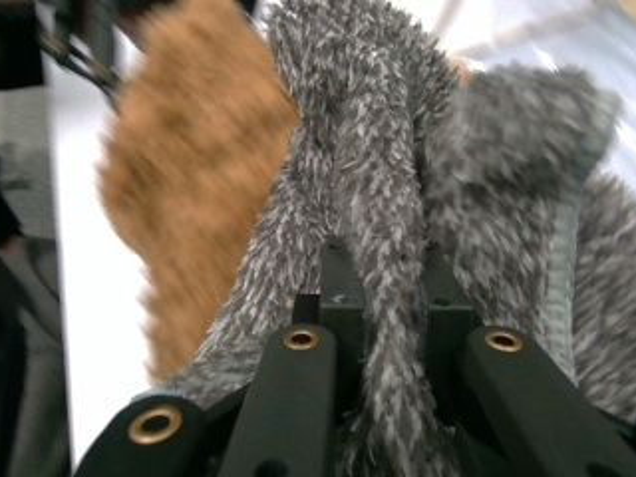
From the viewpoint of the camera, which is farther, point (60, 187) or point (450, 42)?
point (450, 42)

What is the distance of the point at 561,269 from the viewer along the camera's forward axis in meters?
0.101

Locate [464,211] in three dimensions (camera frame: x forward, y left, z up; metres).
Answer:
(0.112, -0.038, 0.007)

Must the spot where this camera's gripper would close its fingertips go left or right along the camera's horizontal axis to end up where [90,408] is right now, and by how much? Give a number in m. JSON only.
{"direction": "left", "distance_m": 0.132}

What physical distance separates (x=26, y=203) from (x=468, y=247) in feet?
4.831

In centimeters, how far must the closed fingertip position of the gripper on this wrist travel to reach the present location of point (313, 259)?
1.8

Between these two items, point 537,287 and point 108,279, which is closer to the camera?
point 537,287

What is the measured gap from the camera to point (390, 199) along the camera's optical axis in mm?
95

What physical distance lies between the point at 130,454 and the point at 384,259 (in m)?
0.056

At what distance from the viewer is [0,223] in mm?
530

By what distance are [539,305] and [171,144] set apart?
0.486ft

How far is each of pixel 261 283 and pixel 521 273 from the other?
0.066m

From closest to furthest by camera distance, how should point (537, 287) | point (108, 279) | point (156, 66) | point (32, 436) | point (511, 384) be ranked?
point (511, 384) < point (537, 287) < point (156, 66) < point (108, 279) < point (32, 436)

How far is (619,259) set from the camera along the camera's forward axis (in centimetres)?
11.6

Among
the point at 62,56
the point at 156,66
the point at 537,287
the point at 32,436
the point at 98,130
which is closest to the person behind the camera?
the point at 537,287

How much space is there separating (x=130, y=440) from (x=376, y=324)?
0.045m

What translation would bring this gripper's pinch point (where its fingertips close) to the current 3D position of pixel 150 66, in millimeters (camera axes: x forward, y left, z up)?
(72, 84, 81)

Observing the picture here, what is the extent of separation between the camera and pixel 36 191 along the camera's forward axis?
130.2cm

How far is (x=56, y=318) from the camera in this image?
37.2 centimetres

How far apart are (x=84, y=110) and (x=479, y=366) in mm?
397

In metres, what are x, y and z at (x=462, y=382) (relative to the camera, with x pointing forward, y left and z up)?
(0.073, -0.025, -0.025)

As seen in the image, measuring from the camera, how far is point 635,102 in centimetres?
31.7

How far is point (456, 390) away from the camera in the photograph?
7.6 cm

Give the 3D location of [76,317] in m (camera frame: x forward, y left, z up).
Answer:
(0.260, 0.144, -0.047)

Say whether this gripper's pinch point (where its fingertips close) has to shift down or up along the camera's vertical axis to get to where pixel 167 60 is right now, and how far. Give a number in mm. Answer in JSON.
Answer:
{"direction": "up", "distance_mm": 83}

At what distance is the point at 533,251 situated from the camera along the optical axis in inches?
4.06

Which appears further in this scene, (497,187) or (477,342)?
(497,187)
